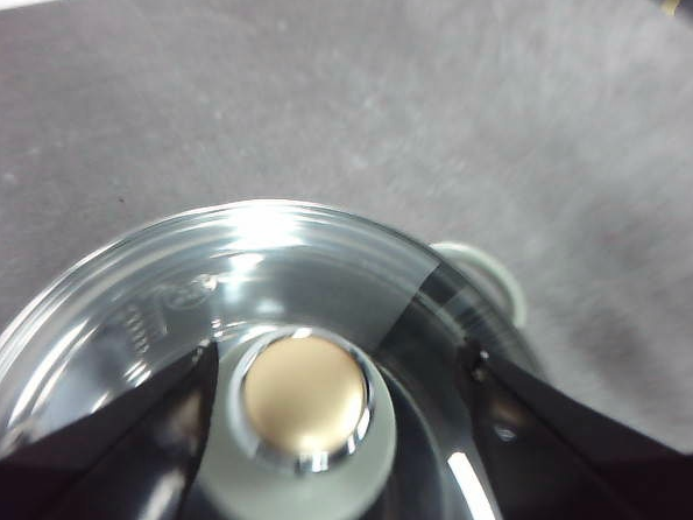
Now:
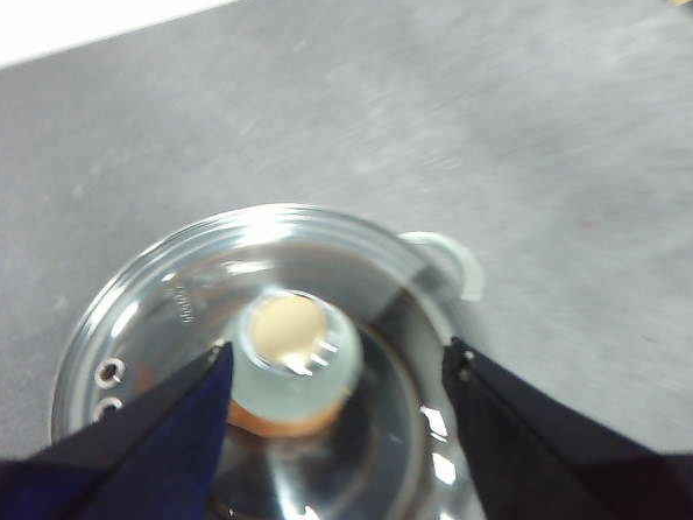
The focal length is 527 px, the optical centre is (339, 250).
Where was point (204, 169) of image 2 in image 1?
[169, 157]
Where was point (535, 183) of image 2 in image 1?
[548, 189]
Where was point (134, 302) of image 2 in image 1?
[74, 324]
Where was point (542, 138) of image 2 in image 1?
[552, 140]
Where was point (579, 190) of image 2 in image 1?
[596, 199]
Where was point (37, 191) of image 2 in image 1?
out of view
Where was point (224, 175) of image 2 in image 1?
[193, 165]
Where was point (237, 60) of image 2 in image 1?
[210, 35]
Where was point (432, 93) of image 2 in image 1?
[432, 86]
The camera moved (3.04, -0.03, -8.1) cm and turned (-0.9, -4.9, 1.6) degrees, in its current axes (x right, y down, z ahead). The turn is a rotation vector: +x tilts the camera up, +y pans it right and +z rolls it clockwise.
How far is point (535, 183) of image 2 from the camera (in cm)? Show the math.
Match in image 1: (548, 189)
Lens distortion: small
With the camera's turn undone = (548, 189) rotated by (0.9, 4.9, -1.6) degrees = (601, 171)
Disparity in x = 601 - 535 = 66 px
Pixels from centre = 601 - 339 = 262 px
Depth = (focal length * move right - pixels from centre * move ahead) / disparity = (527 * 3.04 - 262 * (-8.1)) / 66 = (1602.08 - (-2122.2)) / 66 = 3724.28 / 66 = 56.4 cm
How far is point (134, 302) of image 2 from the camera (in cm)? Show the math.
Match in image 1: (74, 324)
Lens distortion: small
With the camera's turn undone = (74, 324) rotated by (0.9, 4.9, -1.6) degrees = (131, 319)
Disparity in y = 319 - 302 = 17 px
Pixels from centre = 319 - 250 = 69 px
Depth = (focal length * move down - pixels from centre * move ahead) / disparity = (527 * (-0.03) - 69 * (-8.1)) / 17 = (-15.81 - (-558.9)) / 17 = 543.09 / 17 = 31.9 cm
